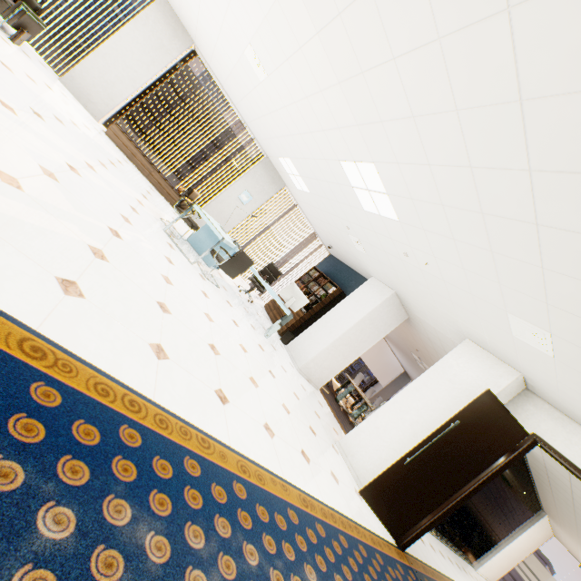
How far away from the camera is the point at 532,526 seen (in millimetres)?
9617

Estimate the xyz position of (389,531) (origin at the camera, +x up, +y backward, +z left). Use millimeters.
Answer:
(-3458, -4168, -1426)

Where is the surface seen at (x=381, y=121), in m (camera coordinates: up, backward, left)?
(1.82, -3.12, -0.98)

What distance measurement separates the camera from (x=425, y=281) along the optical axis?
504 centimetres

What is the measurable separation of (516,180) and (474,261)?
136 centimetres

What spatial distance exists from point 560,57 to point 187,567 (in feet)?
10.2

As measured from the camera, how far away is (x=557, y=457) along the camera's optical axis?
12.6ft

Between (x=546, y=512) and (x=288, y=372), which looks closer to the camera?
(x=288, y=372)

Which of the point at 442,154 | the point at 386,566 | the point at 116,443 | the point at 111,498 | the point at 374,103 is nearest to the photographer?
the point at 111,498

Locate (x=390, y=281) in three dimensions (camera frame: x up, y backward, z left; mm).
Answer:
(199, -6707, -2316)

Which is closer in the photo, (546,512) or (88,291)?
(88,291)

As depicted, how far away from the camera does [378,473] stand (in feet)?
14.8

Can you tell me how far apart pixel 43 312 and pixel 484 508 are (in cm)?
1092

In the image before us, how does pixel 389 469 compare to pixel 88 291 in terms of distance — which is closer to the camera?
pixel 88 291

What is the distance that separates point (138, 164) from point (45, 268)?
649 centimetres

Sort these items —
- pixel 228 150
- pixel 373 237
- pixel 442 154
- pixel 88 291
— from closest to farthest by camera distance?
1. pixel 88 291
2. pixel 442 154
3. pixel 373 237
4. pixel 228 150

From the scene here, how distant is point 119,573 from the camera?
104 centimetres

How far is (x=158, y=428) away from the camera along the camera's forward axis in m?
1.70

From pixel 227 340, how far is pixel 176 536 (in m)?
2.68

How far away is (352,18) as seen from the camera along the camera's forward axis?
8.25ft

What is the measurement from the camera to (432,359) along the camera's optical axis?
27.3 feet

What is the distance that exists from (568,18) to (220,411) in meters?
3.23

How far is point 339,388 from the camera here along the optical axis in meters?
10.7
